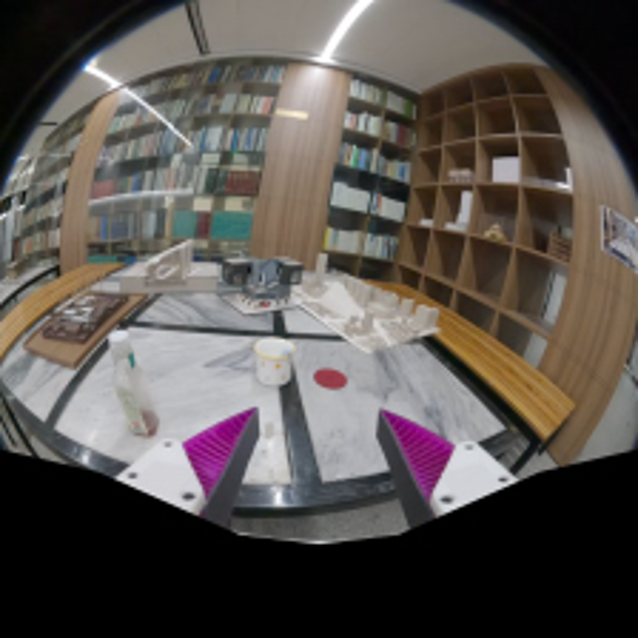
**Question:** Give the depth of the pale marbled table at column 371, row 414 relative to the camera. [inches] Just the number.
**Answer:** 21.4

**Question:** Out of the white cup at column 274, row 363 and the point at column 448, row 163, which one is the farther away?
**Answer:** point at column 448, row 163

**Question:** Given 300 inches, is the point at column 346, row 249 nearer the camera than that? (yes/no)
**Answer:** yes

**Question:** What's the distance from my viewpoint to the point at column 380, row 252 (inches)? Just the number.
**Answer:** 111.4

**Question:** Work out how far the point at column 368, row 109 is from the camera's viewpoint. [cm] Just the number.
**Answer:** 212.1

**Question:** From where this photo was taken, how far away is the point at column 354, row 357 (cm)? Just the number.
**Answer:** 79.1

